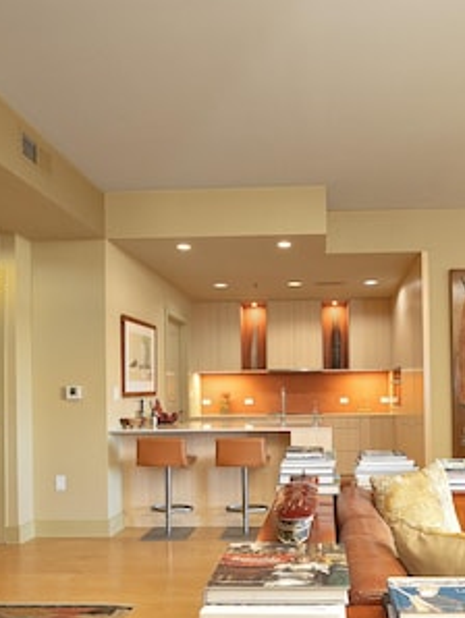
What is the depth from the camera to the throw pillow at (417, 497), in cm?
232.0
